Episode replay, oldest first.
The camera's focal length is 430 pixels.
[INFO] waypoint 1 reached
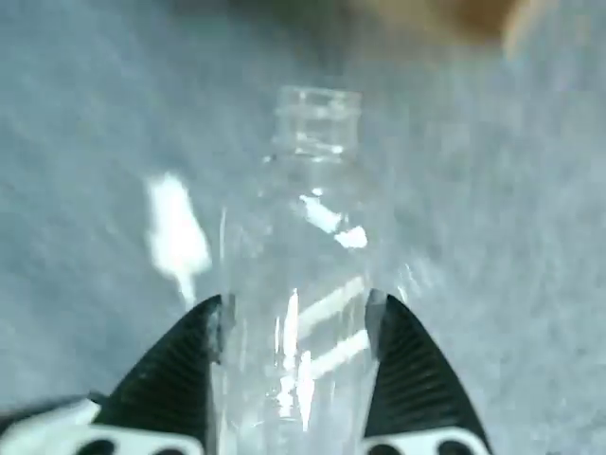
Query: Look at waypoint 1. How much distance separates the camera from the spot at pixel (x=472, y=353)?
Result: ~22.1 cm
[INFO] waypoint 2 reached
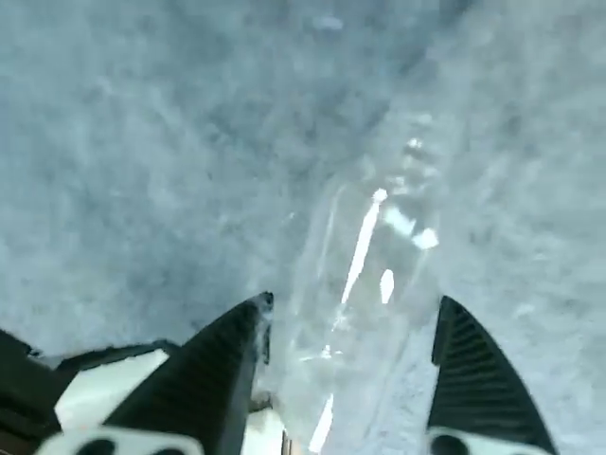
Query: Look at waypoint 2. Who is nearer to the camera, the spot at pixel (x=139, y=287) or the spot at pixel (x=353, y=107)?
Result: the spot at pixel (x=353, y=107)
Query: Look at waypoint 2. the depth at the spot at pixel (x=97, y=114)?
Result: ~13.3 cm
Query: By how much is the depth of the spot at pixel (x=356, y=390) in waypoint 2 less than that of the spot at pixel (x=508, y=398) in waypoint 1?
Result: 5.5 cm
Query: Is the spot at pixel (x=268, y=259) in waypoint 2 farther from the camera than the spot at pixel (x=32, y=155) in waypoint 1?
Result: no
